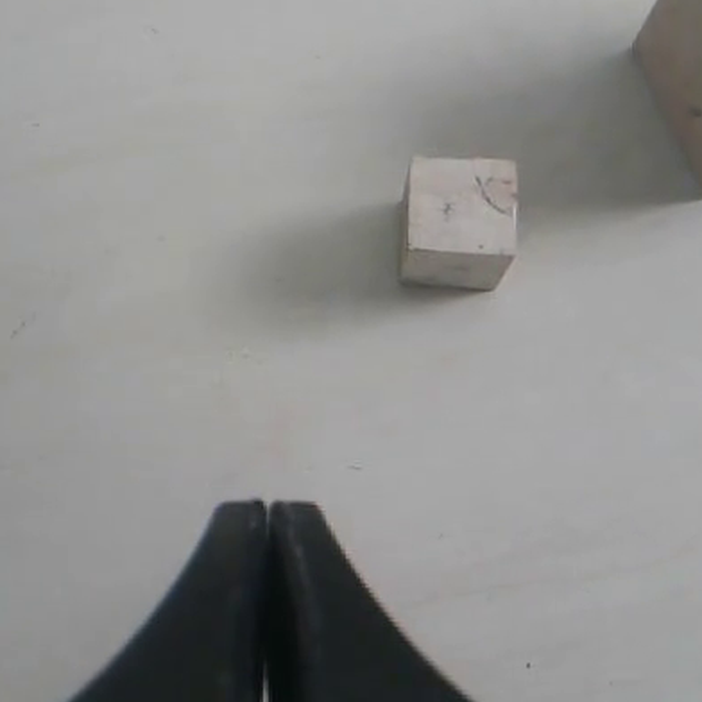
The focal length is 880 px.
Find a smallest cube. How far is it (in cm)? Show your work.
Position in the image: (457, 239)
Opposite edges: (457, 286), (462, 159)
Apparent size = √((462 − 457)² + (286 − 159)²) = 127 px
True size ≈ 5.0 cm
Depth = focal length × true size / apparent size = 880 × 5.0 / 127 = 34.6 cm
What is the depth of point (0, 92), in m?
0.407
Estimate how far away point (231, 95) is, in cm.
39.9
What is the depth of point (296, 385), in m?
0.356
